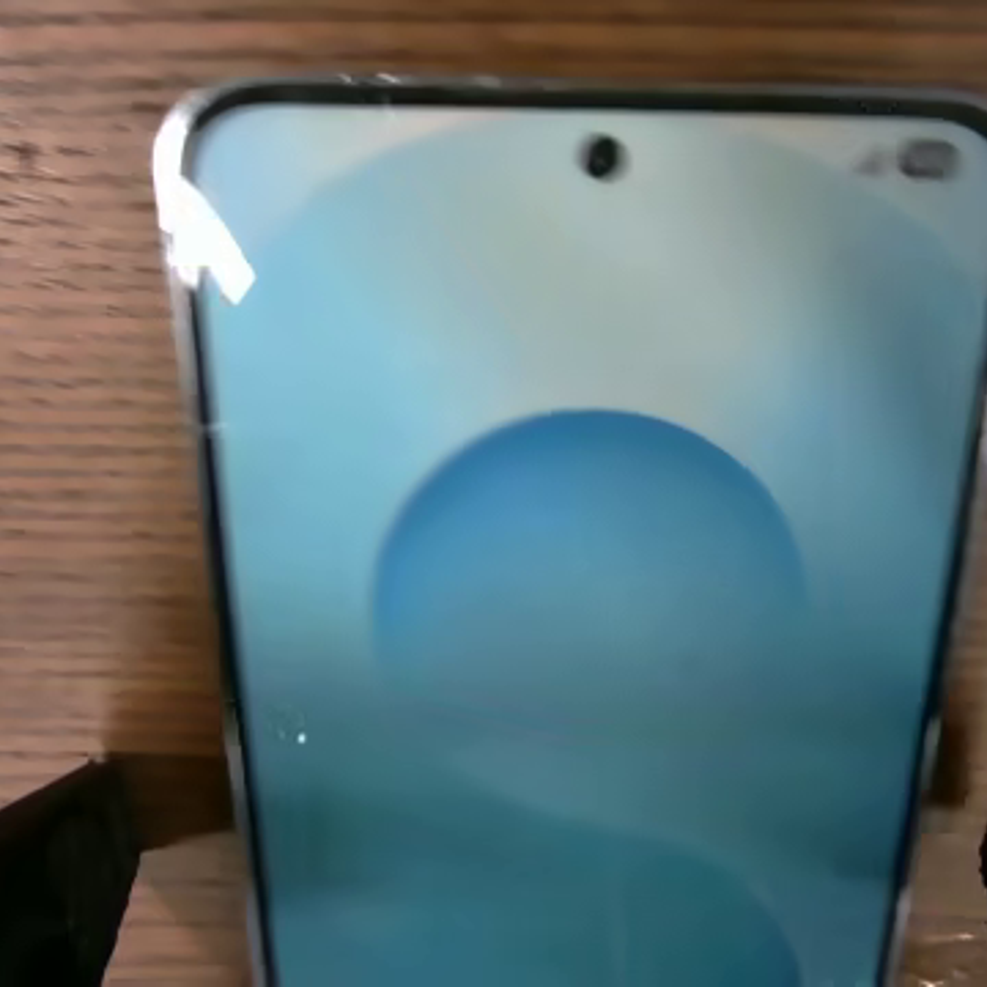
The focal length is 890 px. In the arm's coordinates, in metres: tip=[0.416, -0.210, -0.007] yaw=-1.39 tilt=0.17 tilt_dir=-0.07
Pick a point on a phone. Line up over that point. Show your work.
Phone: at (599, 324)
Where the gripper would land: (563, 808)
Error right in the image ~ 0.003 m
Error up in the image ~ 0.051 m
Image right, in the arm's axes = (cos(yaw), sin(yaw)) = (cos(-1.39), sin(-1.39)) = (0.180, -0.984)
Image up, in the arm's axes = (-sin(yaw), cos(yaw)) = (0.984, 0.180)
Move = error right * image right + error up * image up = 0.003 * (0.180, -0.984) + 0.051 * (0.984, 0.180) = (0.051, 0.006) m
Goal = tip + move = (0.416, -0.210) + (0.051, 0.006) = (0.467, -0.204) m
Distance to move = sqrt(0.051**2 + 0.006**2) = 0.051 m
Lined up already (within 0.02 m)? 0.051 >= 0.02, so no
